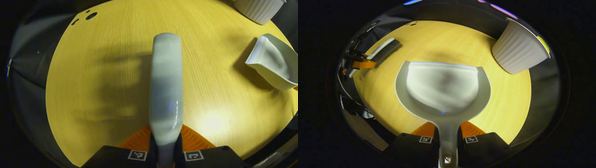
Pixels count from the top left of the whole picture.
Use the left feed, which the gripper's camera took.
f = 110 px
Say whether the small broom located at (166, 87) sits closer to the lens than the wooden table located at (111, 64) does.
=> yep
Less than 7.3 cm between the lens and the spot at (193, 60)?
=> nope
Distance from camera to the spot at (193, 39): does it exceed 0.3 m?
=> nope
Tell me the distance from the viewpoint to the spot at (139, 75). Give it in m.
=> 0.187 m
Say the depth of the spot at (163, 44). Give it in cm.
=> 11.9 cm
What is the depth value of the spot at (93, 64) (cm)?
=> 20.5 cm
